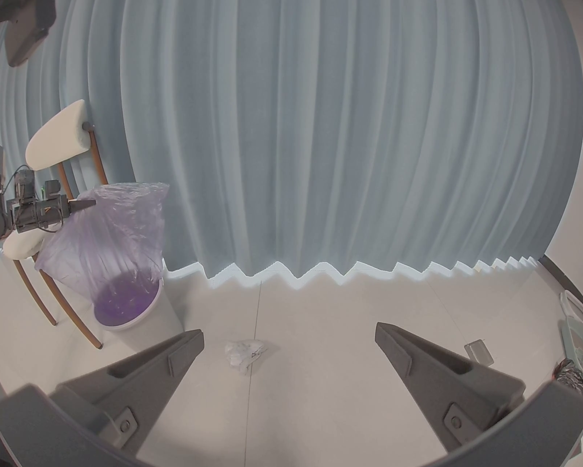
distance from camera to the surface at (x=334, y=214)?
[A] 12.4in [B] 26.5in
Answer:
[B]
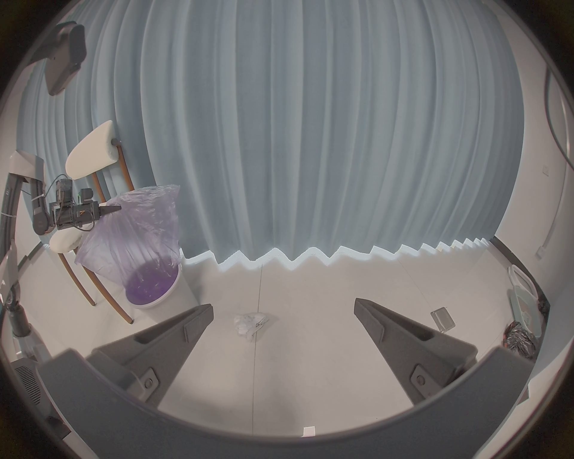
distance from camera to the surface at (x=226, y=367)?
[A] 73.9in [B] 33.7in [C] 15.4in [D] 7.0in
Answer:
[C]
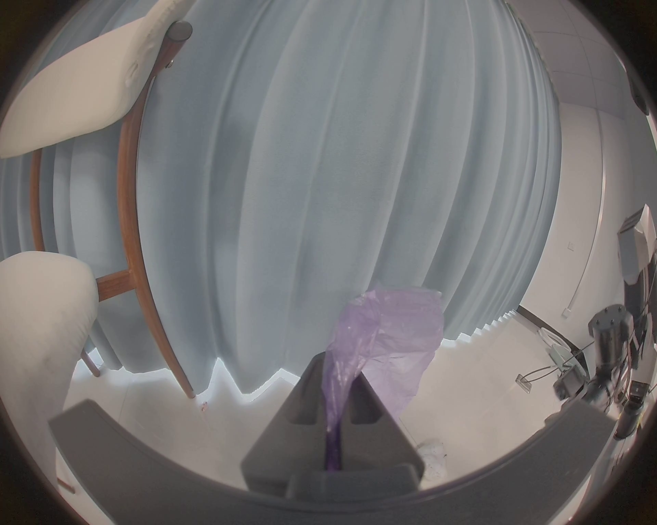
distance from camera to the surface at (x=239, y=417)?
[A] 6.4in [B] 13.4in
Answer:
[B]
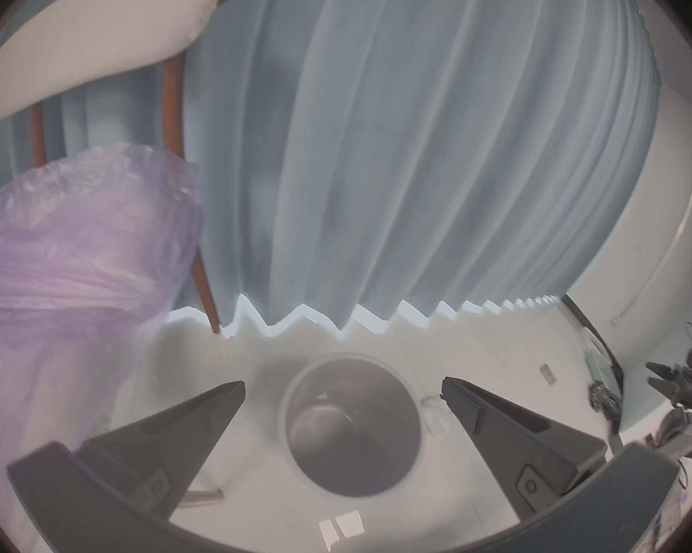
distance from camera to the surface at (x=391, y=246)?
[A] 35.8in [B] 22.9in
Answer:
[B]
